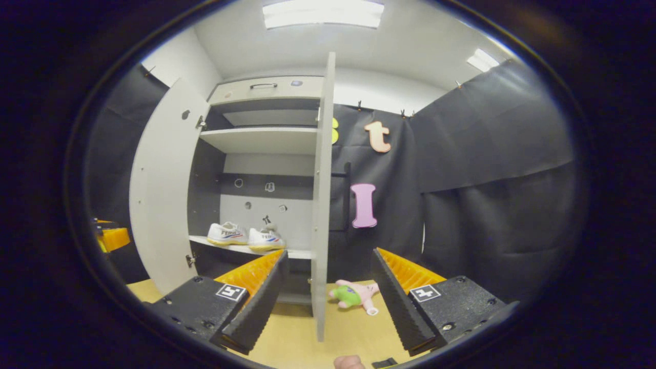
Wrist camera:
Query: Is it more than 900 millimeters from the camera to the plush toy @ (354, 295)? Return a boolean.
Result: False
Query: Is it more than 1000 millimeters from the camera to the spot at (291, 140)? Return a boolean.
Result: False
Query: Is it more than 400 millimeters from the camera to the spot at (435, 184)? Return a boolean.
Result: True
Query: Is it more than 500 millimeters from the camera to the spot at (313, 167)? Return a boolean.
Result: True
